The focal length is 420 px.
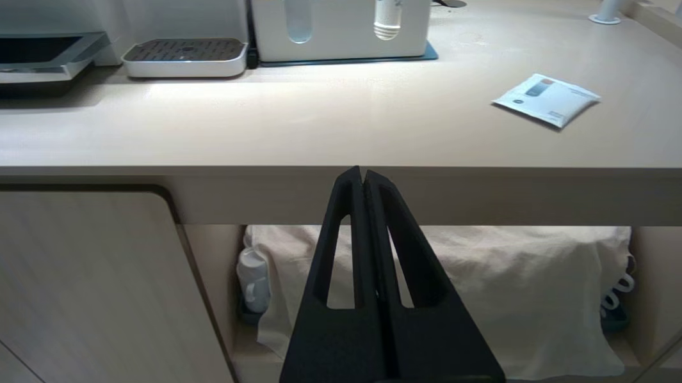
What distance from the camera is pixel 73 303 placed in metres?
0.643

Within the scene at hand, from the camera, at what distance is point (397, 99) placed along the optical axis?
0.598 metres

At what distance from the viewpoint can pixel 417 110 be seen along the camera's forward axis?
0.573 meters

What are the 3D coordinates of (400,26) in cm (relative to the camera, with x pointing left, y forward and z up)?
(-9.3, 66.8, 26.1)

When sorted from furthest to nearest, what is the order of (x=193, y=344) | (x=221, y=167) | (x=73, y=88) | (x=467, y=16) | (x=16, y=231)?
(x=467, y=16), (x=193, y=344), (x=73, y=88), (x=16, y=231), (x=221, y=167)

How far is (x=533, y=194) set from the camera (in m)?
0.500

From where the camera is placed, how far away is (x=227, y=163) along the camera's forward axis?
47.6 cm

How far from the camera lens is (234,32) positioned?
0.690m

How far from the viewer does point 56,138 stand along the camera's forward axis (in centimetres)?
51.5

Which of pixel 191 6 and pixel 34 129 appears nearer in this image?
pixel 34 129

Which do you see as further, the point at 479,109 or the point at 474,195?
the point at 479,109

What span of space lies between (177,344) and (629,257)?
86.7 cm

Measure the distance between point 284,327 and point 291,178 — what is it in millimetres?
440

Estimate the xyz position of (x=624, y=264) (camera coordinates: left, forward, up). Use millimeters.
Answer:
(-527, 788, -137)

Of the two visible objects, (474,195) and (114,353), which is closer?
(474,195)

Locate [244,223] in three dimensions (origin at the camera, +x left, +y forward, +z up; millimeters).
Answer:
(126, 537, -42)

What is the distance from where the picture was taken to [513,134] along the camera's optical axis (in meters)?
0.530

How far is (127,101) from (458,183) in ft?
1.539

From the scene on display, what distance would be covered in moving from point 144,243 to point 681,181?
0.662 m

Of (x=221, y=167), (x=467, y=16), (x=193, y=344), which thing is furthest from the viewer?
(x=467, y=16)

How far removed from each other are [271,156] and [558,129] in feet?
1.190

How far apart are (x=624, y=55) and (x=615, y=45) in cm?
4.6

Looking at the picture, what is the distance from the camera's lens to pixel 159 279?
599 mm
